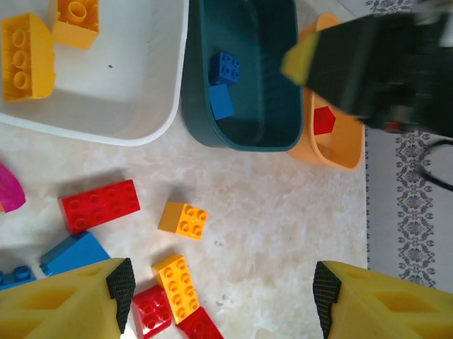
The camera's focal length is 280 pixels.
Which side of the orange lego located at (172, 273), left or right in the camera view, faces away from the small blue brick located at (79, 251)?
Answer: Right.
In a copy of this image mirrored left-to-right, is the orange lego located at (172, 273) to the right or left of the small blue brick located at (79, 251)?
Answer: Left.
